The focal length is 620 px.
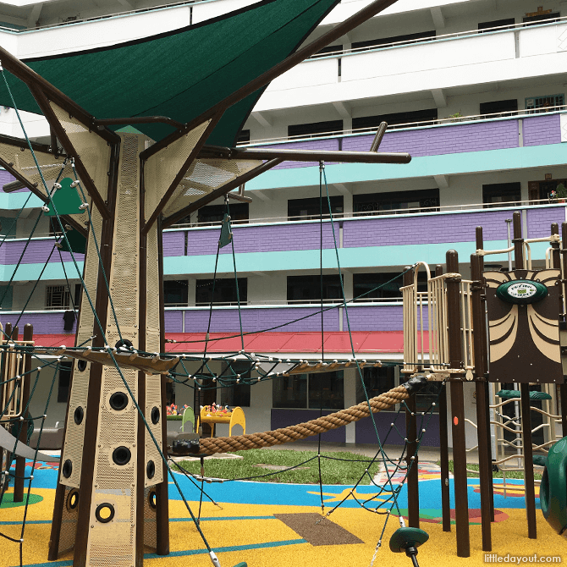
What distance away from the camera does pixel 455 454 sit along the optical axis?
6707 mm

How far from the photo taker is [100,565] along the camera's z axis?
5.46m

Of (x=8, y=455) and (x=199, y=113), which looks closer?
(x=199, y=113)

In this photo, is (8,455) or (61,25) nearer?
(8,455)

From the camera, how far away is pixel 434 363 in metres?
7.16

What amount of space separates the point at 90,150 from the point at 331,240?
13007 mm

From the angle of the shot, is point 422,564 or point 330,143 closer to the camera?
point 422,564

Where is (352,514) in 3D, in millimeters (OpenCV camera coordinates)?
(916, 3074, 8203)

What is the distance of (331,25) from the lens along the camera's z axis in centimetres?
2123

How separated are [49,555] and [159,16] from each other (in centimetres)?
2016

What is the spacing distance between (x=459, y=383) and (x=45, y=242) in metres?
17.4

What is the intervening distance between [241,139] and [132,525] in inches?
747

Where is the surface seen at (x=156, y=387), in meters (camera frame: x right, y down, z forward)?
(-1.29, 1.05, 6.28)

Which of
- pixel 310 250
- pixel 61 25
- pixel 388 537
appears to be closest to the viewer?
pixel 388 537

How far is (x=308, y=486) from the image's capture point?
35.8ft

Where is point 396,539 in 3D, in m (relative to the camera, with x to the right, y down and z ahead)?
(0.55, 1.24, 3.00)

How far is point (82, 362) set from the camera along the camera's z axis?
6.06m

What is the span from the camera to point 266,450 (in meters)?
17.0

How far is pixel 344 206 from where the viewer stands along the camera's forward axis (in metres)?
20.9

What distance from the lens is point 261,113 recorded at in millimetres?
21469

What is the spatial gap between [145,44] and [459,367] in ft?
15.0

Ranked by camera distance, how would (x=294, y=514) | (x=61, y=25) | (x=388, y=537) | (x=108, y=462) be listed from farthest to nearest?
(x=61, y=25) → (x=294, y=514) → (x=388, y=537) → (x=108, y=462)

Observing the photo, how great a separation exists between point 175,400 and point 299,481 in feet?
34.5
